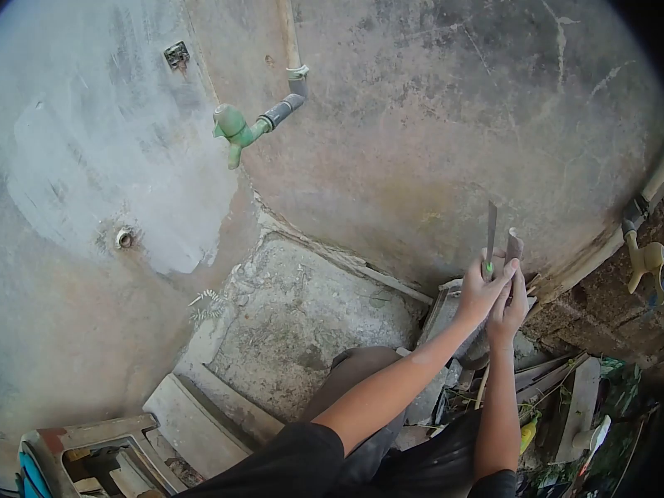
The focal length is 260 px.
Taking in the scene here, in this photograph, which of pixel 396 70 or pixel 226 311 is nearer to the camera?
pixel 396 70

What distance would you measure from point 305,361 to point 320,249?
39.2cm

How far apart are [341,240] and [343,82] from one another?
0.49 m

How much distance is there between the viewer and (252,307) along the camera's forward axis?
878 millimetres

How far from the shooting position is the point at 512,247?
12.97 inches

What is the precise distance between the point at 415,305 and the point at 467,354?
0.27 m

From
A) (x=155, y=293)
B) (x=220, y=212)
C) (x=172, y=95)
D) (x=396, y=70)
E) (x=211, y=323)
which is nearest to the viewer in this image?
(x=396, y=70)

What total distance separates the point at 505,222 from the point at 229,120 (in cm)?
50.4

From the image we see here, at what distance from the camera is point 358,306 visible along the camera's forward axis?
86.9 cm

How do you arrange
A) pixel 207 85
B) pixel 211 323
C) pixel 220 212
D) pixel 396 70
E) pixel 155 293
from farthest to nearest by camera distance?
pixel 211 323 > pixel 220 212 > pixel 155 293 > pixel 207 85 > pixel 396 70

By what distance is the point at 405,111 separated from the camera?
356 mm

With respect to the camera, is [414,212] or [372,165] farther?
[414,212]

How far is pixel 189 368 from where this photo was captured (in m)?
0.74

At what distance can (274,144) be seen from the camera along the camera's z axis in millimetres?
580

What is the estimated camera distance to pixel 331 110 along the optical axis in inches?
16.64

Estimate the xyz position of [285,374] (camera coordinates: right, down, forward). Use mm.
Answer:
(-146, 417, 765)

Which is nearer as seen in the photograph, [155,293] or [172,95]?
[172,95]

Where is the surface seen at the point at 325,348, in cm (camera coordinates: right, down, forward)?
(-1.6, 33.0, 80.2)

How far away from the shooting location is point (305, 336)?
2.710ft

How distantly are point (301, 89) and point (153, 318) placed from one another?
0.69 metres

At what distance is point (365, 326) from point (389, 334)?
0.09 m

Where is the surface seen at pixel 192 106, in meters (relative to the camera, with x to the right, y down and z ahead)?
(-0.312, -0.332, 0.454)

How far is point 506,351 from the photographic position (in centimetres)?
32.9
